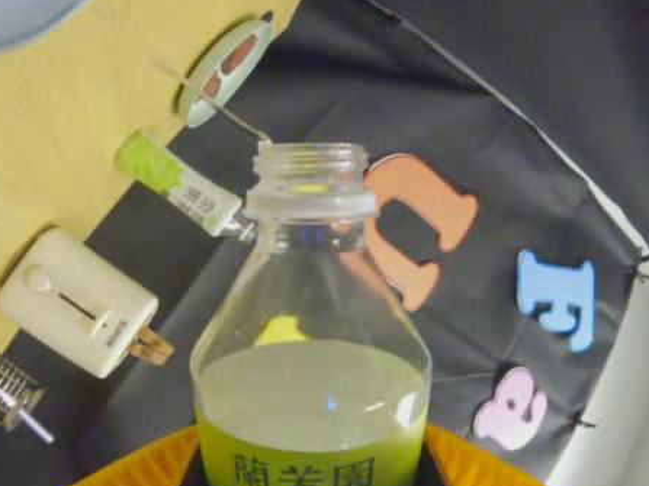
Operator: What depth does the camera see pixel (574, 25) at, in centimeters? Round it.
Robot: roughly 78 cm
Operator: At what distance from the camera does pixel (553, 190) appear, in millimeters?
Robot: roughly 1171 mm
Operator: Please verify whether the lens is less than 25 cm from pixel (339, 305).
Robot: yes
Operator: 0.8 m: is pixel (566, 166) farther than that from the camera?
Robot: yes
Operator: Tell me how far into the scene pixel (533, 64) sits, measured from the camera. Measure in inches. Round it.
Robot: roughly 37 in
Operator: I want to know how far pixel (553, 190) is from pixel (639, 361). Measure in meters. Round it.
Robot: roughly 0.94 m
